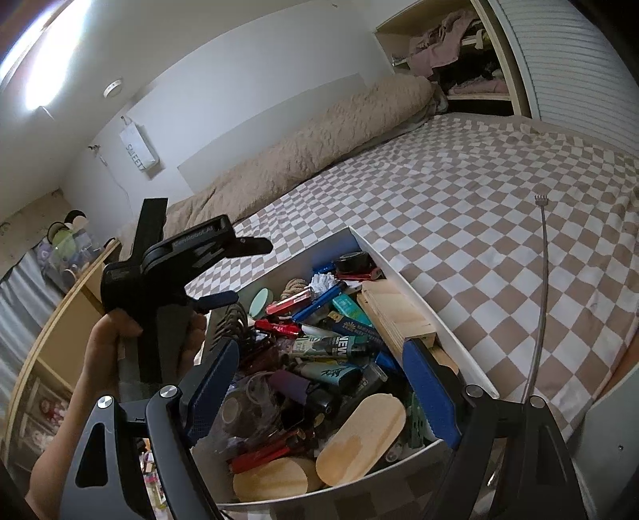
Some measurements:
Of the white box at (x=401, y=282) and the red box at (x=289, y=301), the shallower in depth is the white box.
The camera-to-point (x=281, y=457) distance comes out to 16.6 cm.
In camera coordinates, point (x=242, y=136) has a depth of 112.2 cm.
